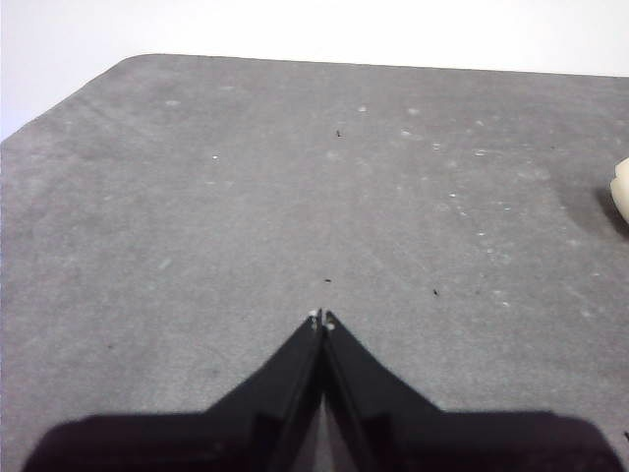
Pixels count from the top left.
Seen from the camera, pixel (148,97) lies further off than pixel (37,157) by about 14 cm.
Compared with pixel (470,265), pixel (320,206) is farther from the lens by 5 cm.
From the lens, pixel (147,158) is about 42 cm away.
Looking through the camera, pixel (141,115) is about 50 cm away.
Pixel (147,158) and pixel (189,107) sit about 13 cm from each other.
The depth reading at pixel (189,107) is 53 cm.
